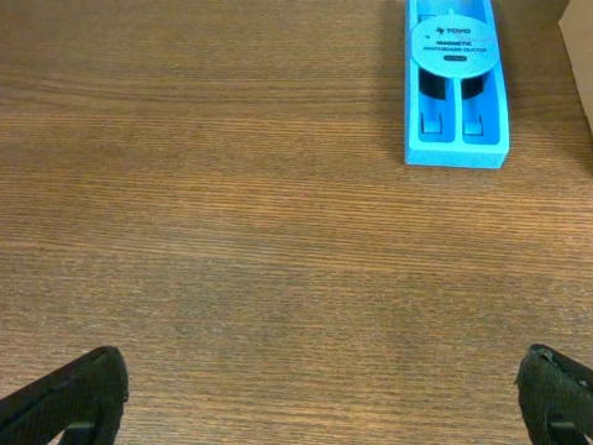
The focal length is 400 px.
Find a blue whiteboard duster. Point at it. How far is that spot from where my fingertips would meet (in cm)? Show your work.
Where the fingertips would meet: pixel (323, 365), depth ~ 9.5 cm
Blue whiteboard duster: pixel (456, 93), depth ~ 22.2 cm
Forward = object depth - fingertip depth = 22.2 - 9.5 = 12.7 cm
Right of the fingertips ~ 7.3 cm
Down from the fingertips ~ -10.6 cm
Straight-line distance = sqrt(forward**2 + right**2 + down**2) = sqrt(12.7**2 + 7.3**2 + (-10.6)**2) = 18.1 cm
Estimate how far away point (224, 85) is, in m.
0.268
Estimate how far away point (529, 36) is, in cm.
27.5
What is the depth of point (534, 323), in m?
0.184
